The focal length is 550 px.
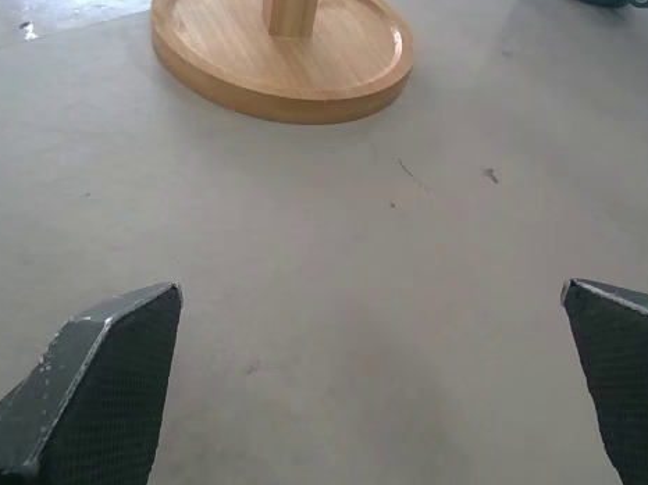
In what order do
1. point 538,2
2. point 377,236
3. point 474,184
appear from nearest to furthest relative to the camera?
point 377,236 < point 474,184 < point 538,2

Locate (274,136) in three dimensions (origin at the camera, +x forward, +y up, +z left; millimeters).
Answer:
(213, 41, 19)

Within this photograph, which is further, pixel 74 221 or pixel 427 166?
pixel 427 166

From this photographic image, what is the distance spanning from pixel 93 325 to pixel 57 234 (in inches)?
3.88

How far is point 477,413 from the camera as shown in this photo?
14.2 cm

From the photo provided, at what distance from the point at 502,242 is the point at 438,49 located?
0.14m

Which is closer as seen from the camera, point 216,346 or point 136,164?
point 216,346

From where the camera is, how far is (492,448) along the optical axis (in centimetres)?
13.5

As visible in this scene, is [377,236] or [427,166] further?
[427,166]

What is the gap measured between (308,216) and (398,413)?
0.07 meters

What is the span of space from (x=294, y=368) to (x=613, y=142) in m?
0.20

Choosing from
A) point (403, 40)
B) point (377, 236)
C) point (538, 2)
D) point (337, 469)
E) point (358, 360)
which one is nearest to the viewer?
point (337, 469)

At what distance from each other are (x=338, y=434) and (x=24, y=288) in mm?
91

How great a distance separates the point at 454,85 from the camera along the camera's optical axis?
0.27 meters

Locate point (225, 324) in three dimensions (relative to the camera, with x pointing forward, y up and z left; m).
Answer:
(0.149, -0.022, 0.027)

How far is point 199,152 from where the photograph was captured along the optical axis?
0.20m

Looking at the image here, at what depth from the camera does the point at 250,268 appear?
16.5cm

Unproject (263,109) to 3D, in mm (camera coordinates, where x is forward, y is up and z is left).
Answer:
(217, 52, 24)

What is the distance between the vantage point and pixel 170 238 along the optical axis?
0.17 metres

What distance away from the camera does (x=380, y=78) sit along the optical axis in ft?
0.80

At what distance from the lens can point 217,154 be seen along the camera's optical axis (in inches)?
7.82

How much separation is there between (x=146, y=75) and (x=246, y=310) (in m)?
0.12

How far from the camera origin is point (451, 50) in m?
0.30
